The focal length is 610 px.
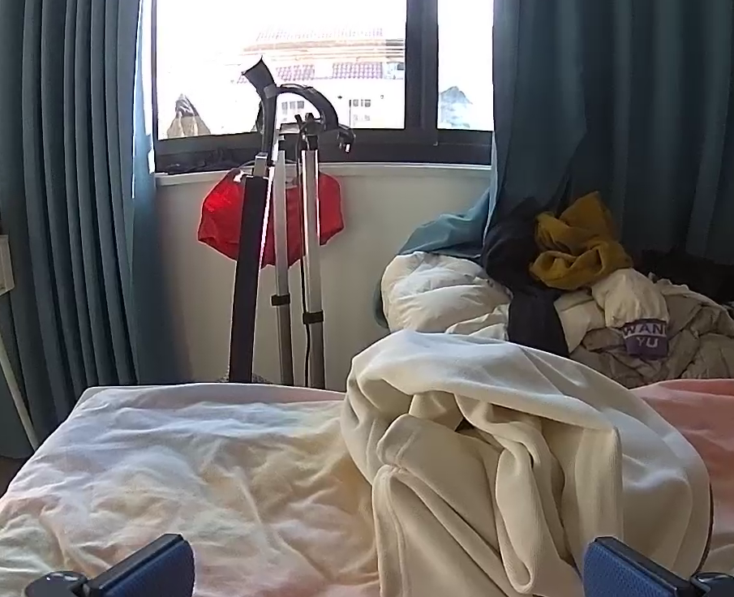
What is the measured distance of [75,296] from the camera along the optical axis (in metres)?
1.736

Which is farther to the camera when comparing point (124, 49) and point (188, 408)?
point (124, 49)

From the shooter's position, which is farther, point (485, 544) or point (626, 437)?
point (626, 437)

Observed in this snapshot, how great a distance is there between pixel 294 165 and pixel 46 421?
1212 mm

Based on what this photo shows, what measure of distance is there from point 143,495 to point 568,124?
143.1 centimetres

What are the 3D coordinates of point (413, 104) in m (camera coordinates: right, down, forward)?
(0.136, -0.603, 1.792)

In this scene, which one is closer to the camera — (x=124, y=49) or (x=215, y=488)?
(x=215, y=488)

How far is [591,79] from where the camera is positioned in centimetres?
154.1

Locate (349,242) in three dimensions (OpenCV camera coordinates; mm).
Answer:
(-52, -163, 1737)

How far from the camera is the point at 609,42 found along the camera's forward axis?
1532 mm

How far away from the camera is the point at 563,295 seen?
1.289 metres

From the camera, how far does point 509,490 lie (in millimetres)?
381

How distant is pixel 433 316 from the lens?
1.259 meters

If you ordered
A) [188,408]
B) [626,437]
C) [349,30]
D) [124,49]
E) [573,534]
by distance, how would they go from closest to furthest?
1. [573,534]
2. [626,437]
3. [188,408]
4. [124,49]
5. [349,30]

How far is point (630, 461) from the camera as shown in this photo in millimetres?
448

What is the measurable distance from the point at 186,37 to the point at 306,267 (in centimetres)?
93.4

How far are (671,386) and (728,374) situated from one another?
66.2 centimetres

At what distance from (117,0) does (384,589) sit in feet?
5.594

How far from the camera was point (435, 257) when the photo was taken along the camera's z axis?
4.916 feet

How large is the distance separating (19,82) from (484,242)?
148.6cm

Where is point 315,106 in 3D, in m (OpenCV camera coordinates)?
(-0.113, -0.417, 1.256)

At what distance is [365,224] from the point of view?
173.5 cm

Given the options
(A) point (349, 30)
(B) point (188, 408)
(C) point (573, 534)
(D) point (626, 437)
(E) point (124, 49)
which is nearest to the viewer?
(C) point (573, 534)
